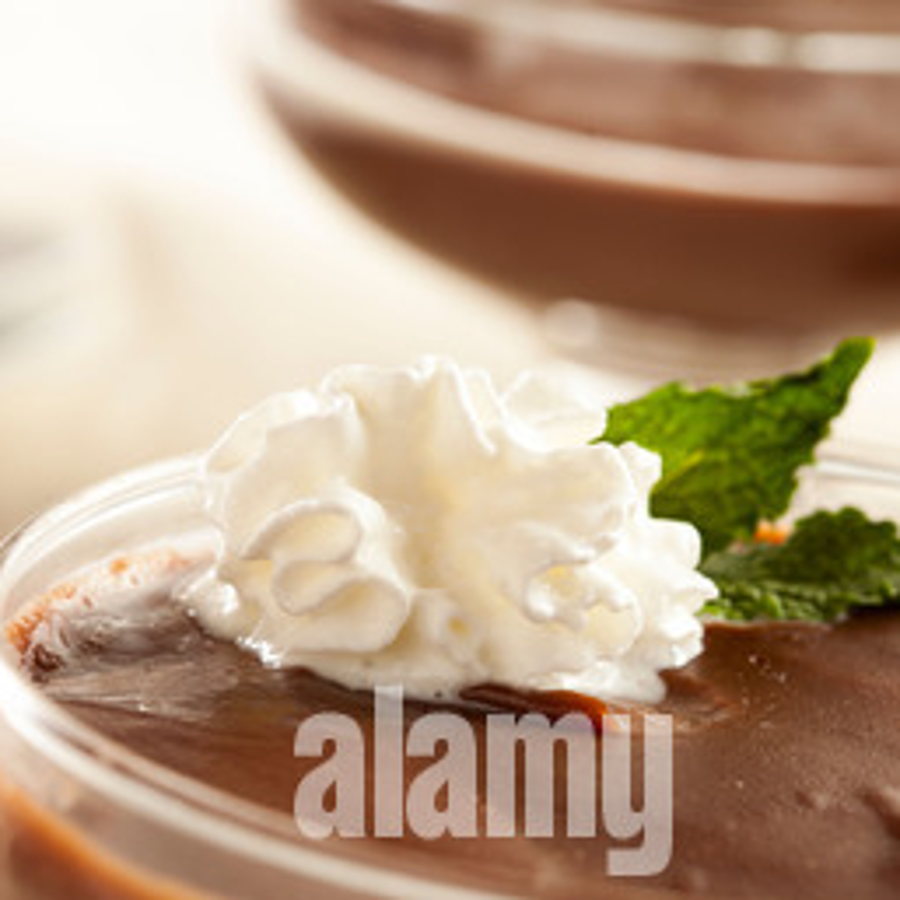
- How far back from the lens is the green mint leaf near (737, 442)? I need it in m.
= 0.407
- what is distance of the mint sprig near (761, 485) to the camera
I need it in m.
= 0.407
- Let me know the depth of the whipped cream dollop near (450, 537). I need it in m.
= 0.369
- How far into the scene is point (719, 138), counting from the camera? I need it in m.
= 0.540
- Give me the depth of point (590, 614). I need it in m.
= 0.371
